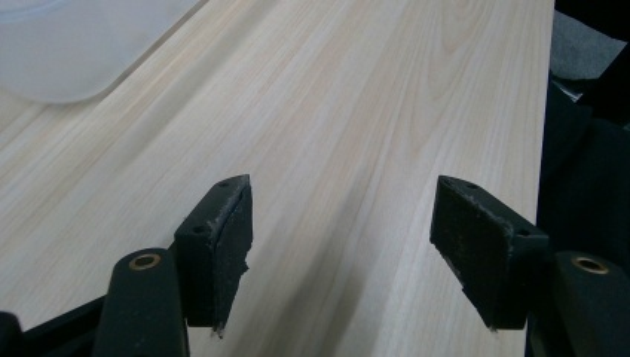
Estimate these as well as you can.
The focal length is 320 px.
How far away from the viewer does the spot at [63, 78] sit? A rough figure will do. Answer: 12 centimetres
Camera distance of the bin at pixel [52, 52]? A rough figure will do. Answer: 10 centimetres
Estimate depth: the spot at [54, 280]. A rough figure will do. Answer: 11 centimetres
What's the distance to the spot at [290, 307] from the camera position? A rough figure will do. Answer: 12 centimetres
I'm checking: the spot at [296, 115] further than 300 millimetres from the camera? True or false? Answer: false
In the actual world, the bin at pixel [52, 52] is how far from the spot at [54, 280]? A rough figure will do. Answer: 8 centimetres
